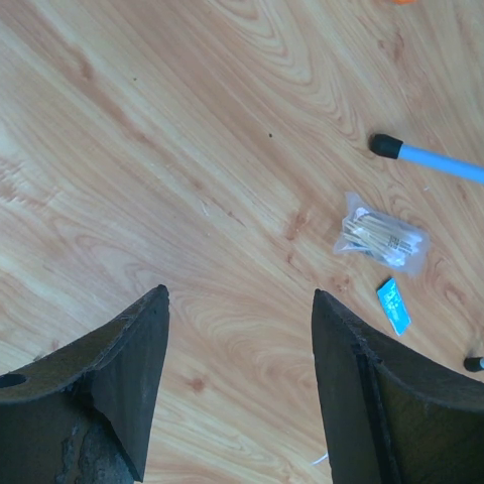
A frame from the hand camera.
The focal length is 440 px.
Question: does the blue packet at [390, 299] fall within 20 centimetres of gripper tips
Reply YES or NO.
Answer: NO

